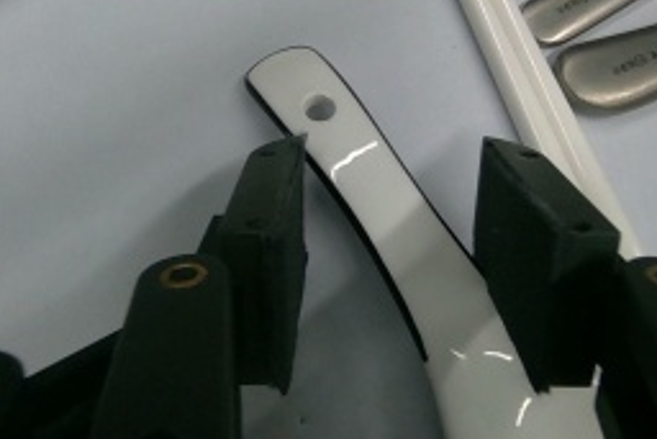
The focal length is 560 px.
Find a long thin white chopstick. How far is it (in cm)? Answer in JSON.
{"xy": [542, 116], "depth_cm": 12.4}
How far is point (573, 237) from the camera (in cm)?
6.8
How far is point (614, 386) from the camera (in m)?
0.07
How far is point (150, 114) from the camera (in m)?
0.12
